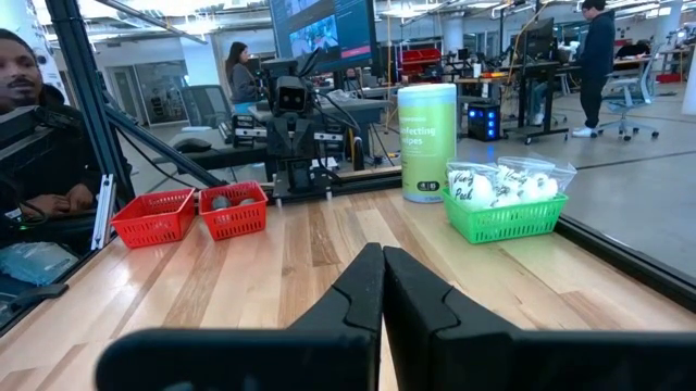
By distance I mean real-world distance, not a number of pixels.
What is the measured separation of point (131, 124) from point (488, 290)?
68.2 centimetres

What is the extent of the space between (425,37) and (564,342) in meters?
4.754

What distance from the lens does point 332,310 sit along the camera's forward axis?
64 mm

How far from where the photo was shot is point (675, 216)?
2.196 meters

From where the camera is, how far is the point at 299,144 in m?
0.534

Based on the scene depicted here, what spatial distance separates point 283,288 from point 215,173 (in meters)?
0.752

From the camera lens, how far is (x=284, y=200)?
29.28 inches

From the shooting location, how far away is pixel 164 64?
4.010 m

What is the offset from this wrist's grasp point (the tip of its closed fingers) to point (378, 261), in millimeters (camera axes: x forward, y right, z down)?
(-19, -3, -2)

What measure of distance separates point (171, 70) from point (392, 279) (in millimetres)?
4691

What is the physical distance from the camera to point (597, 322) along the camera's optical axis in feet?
1.121

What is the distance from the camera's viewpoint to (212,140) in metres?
1.193

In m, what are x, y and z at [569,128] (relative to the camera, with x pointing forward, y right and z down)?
(4.012, 2.538, -0.788)

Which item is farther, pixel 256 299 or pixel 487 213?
pixel 487 213

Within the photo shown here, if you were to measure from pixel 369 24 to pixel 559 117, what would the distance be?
4.326m

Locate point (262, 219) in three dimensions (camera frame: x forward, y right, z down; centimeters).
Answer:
(61.7, -15.0, 4.0)

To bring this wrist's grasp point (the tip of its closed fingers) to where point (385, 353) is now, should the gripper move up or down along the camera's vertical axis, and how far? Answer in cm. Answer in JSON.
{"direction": "down", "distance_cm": 12.8}

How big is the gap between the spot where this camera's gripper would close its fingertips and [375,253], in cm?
1.4

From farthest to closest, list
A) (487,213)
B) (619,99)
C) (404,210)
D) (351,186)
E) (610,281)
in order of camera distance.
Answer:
(619,99) → (351,186) → (404,210) → (487,213) → (610,281)

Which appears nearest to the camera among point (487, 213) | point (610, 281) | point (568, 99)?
point (610, 281)

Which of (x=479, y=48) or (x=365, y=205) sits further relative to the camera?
(x=479, y=48)

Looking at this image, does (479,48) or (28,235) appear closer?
(28,235)

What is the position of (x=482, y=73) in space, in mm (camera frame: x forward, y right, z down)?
(4162, 1592, -1473)

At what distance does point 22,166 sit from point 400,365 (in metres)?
0.947

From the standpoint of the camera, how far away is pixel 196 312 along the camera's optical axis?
1.362ft

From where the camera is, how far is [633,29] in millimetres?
4065

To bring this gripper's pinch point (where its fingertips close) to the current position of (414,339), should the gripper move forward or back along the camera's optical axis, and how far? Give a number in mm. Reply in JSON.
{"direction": "back", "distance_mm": 40}
